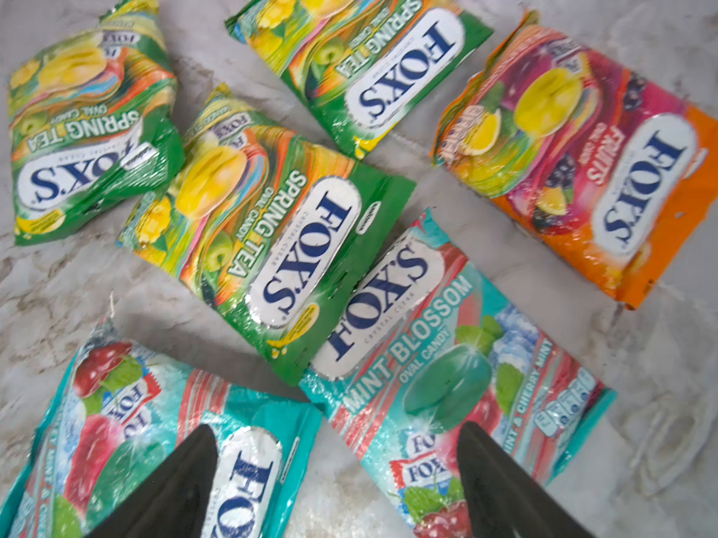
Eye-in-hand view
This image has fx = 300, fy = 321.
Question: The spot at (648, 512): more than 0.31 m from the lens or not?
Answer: Nope

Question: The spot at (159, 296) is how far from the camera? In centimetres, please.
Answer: Depth: 20.2 cm.

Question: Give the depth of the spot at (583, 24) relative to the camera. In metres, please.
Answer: Looks like 0.250 m.

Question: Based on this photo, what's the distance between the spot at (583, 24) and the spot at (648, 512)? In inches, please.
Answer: Close to 12.5 in.

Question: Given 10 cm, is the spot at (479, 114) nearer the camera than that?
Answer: Nope

